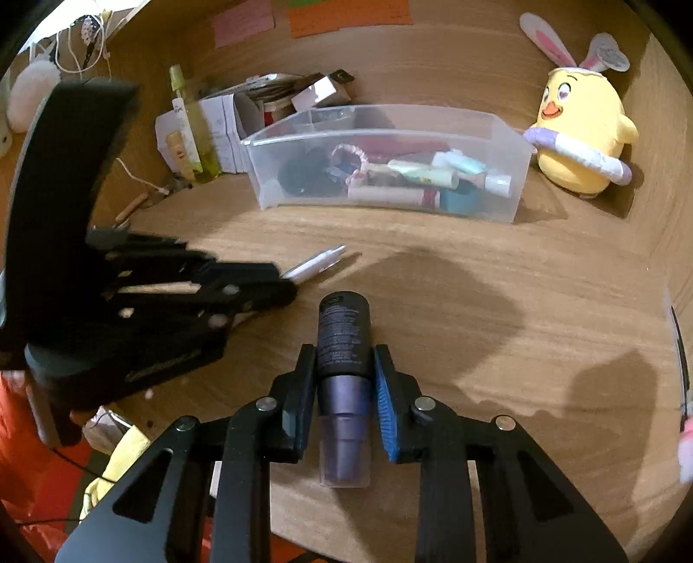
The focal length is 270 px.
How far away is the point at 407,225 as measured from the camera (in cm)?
21.1

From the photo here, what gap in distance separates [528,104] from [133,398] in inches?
22.64

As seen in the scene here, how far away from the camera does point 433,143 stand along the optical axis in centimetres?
17.2

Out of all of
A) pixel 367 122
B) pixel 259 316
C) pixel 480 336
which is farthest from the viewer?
pixel 367 122

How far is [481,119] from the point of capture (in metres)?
0.251

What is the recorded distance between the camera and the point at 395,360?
0.431 feet

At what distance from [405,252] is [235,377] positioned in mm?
139

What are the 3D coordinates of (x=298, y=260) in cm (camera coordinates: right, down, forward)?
(-3.3, -2.0, 19.8)

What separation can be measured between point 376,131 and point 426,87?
263 mm

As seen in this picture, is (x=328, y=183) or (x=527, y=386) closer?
(x=527, y=386)

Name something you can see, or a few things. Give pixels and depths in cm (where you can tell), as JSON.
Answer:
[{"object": "yellow plush chick", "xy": [581, 134]}, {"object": "pen", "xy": [313, 263], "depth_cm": 17.5}, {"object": "yellow-green bottle", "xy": [197, 134], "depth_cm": 32.3}, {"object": "bin", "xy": [390, 203], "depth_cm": 22.8}, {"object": "dark cosmetic bottle", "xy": [342, 341], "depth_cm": 11.0}]

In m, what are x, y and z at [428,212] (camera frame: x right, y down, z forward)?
(0.077, -0.067, 0.222)

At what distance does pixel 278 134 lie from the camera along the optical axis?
25.7cm

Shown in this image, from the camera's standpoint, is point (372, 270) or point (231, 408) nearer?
point (231, 408)

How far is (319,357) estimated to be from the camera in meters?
0.112

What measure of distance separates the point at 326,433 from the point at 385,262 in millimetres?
124

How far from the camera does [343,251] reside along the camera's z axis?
0.188m

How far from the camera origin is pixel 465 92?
298 mm
